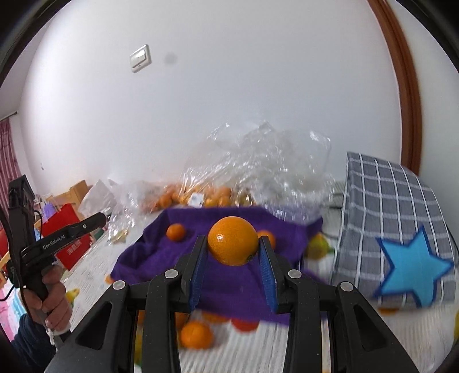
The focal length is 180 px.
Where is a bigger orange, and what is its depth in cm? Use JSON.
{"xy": [231, 238], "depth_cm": 10.4}
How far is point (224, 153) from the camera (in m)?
0.47
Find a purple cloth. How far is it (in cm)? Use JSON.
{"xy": [231, 291], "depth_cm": 23.1}
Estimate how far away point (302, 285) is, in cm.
6.5
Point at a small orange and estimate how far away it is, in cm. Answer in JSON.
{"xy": [175, 232], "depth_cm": 35.4}
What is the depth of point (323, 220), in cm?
32.2
